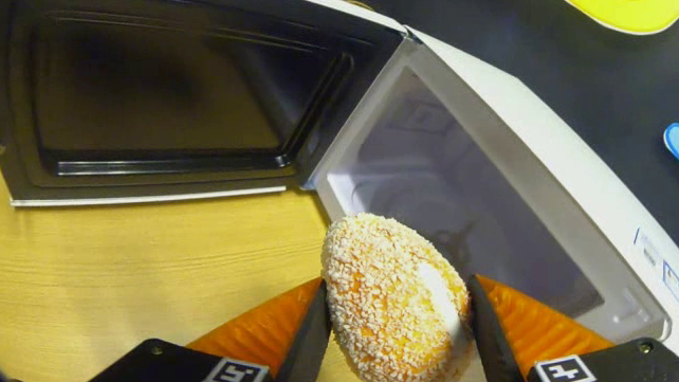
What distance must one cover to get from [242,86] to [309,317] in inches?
8.50

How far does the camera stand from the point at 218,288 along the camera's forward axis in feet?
0.919

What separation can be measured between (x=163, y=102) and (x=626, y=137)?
0.625 metres

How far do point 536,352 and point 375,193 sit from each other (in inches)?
12.76

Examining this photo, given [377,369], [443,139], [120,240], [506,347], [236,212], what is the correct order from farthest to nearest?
[443,139] > [236,212] > [120,240] > [377,369] > [506,347]

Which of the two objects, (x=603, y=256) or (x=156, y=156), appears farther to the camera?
(x=156, y=156)

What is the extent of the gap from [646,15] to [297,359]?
26.52 inches

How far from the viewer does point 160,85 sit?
0.710ft

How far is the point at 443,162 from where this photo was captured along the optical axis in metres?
0.450

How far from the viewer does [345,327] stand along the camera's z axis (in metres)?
0.121

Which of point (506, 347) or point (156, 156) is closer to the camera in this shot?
point (506, 347)

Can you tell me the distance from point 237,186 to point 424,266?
26.1 cm

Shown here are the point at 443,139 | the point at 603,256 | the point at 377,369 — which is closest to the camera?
the point at 377,369

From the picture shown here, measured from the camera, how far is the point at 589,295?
0.170m

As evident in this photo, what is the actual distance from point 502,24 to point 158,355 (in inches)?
28.07

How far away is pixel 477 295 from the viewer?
0.125m

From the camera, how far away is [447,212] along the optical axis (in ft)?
1.380

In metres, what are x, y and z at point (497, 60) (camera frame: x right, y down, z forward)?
(0.302, -0.282, 0.555)

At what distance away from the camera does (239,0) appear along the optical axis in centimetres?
18.4

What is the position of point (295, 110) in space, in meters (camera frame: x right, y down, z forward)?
(-0.043, -0.085, 0.312)

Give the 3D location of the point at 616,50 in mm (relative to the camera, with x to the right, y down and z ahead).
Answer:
(458, -254, 377)

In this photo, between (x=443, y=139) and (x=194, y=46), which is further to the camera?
(x=443, y=139)

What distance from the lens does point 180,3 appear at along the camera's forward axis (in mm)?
166
